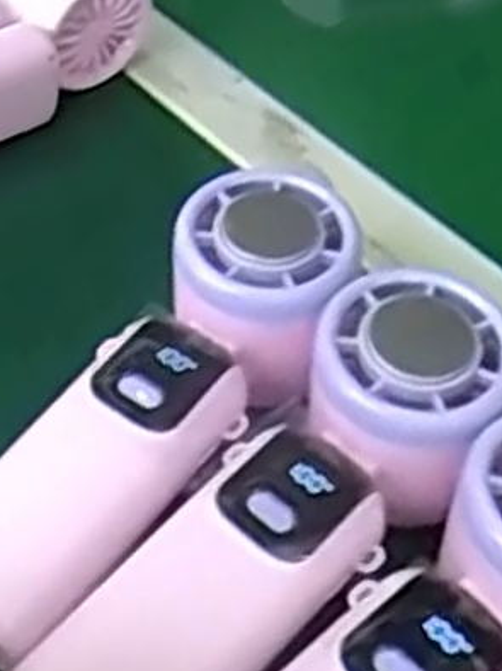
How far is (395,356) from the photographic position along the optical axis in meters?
0.361

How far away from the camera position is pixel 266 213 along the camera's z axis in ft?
1.271

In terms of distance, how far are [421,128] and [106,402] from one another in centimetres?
41.2

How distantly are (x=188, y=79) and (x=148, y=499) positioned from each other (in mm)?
221

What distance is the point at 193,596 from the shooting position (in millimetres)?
331

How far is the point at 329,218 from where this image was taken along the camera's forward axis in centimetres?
39.5

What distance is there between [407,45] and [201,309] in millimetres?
342

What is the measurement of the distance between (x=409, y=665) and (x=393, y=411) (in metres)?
0.068

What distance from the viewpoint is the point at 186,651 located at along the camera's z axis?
1.059 ft

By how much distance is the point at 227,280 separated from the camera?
380mm

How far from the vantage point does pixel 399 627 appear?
12.69 inches

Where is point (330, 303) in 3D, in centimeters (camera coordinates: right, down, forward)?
(2.3, -0.9, 37.2)

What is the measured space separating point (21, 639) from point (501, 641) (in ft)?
0.381

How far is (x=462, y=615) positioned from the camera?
0.325 meters

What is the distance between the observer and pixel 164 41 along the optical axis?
523 mm

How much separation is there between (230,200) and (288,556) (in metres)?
0.113

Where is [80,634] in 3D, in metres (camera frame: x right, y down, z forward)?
(-0.042, 0.073, 0.324)

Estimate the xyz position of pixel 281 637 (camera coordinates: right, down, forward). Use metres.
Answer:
(0.007, 0.073, 0.328)
